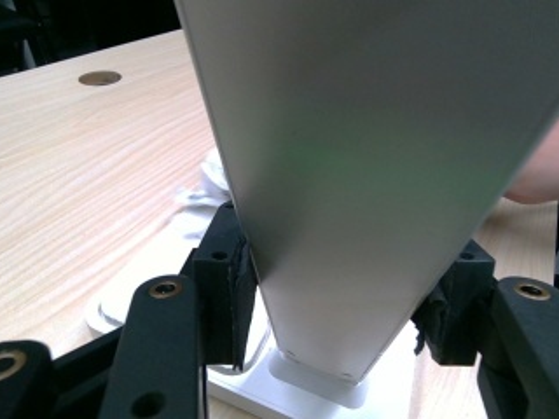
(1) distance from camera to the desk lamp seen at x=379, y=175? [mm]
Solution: 56 millimetres
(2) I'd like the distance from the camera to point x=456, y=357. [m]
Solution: 0.082 metres
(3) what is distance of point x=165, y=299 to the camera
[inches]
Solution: 2.7 inches
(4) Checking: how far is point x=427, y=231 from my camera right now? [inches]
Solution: 2.5 inches
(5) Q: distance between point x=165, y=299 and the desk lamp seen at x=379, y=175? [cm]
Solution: 4.4 centimetres
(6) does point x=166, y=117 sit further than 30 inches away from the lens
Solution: Nope
